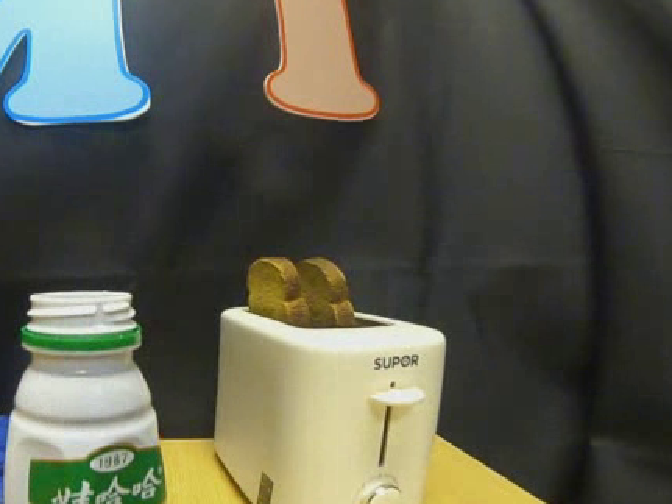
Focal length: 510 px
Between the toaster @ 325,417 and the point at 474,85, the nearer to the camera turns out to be the toaster @ 325,417.
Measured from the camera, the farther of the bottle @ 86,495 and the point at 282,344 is the point at 282,344.
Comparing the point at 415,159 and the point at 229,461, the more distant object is the point at 415,159.
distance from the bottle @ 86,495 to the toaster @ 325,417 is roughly 19.1 cm
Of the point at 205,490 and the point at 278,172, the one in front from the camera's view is the point at 205,490.
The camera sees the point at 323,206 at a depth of 54.5 cm.
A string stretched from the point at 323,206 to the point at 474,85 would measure 29.6 cm.
